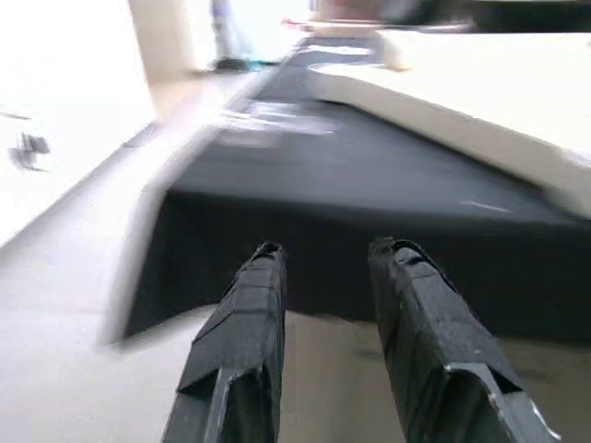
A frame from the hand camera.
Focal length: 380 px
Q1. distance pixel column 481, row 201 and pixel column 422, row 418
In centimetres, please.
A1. 24.4 centimetres

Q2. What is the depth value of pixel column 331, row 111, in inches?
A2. I'd say 17.2 inches.

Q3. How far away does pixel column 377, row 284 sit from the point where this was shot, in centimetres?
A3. Around 9.5 centimetres.

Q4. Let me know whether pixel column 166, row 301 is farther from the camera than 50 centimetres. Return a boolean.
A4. false

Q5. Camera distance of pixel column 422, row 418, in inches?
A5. Somewhere near 2.6 inches.

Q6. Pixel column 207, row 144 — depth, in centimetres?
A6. It's roughly 36.1 centimetres from the lens.

